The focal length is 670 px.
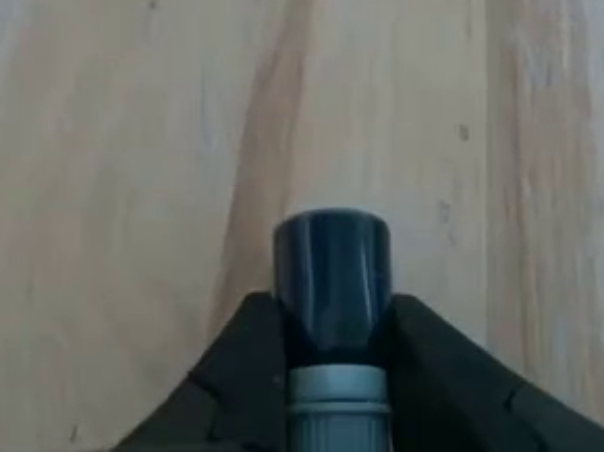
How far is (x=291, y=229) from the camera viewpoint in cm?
9.1

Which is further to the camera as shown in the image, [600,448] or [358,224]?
[358,224]

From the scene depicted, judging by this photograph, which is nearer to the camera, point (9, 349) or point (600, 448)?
point (600, 448)

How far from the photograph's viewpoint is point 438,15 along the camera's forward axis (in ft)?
0.373

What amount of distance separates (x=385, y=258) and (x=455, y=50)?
40 mm

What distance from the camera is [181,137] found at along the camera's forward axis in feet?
0.322

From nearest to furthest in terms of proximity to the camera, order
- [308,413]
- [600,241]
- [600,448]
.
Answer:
[600,448]
[308,413]
[600,241]

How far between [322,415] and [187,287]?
0.024 m

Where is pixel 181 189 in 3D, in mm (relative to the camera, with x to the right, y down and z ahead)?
(-17, -5, 94)

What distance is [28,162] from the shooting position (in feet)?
0.308

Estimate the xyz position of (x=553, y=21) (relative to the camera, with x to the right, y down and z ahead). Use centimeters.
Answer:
(4.3, -3.5, 11.6)

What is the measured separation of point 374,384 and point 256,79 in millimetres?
50

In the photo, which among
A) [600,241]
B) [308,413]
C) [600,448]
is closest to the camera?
[600,448]

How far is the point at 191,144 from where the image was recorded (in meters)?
0.098

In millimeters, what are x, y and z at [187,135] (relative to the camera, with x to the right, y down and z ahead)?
(-17, -13, 99)

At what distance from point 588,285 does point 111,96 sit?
0.255 feet

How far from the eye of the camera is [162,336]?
8.8cm

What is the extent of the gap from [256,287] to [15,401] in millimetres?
34

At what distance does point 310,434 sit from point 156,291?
2.7 centimetres

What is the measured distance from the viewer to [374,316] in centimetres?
8.9

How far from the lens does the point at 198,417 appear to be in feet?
0.221

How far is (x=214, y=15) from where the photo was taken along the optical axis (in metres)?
0.108

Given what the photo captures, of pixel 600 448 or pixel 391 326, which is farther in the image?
pixel 391 326
